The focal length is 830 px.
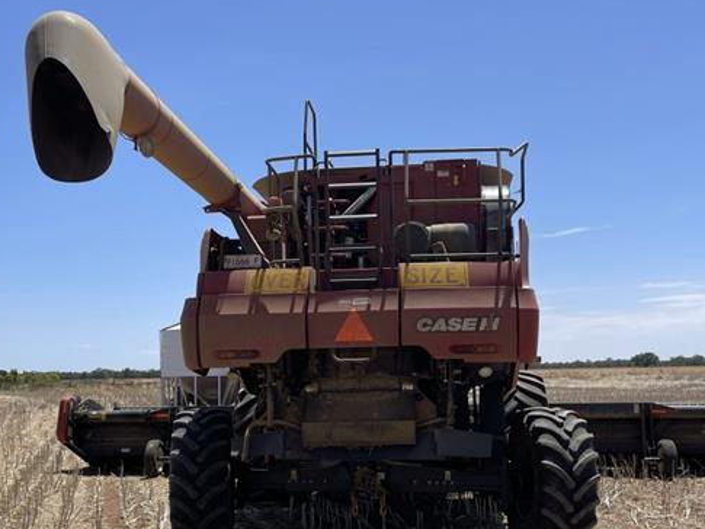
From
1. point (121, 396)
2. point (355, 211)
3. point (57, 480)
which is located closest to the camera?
point (355, 211)

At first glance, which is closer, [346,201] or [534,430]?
[534,430]

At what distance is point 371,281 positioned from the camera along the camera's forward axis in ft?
21.1

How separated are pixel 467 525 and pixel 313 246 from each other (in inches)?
120

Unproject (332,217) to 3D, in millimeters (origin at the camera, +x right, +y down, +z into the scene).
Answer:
(-158, -361, 6448)

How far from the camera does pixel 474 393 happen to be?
22.7 ft

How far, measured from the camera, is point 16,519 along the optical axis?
776 centimetres

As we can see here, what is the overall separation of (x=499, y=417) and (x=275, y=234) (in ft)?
7.48

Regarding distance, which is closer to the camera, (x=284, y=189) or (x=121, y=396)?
(x=284, y=189)

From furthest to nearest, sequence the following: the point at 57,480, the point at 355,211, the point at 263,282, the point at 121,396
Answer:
the point at 121,396 > the point at 57,480 > the point at 355,211 > the point at 263,282

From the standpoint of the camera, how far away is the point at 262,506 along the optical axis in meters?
8.56

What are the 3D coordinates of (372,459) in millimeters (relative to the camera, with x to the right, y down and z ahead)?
(151, 1445, 6059)

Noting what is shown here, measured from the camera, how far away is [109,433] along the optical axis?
11218mm

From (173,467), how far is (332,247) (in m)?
2.08

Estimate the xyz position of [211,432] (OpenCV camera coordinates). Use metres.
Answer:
(-1.09, 1.30, 6.34)

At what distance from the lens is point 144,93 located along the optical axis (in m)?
5.29

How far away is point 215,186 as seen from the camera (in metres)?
6.49

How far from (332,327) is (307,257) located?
121 centimetres

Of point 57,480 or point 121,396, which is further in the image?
point 121,396

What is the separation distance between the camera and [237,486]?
6804 mm

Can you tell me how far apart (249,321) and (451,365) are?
5.08 feet

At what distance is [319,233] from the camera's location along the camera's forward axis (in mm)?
6747

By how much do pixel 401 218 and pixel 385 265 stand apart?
47cm
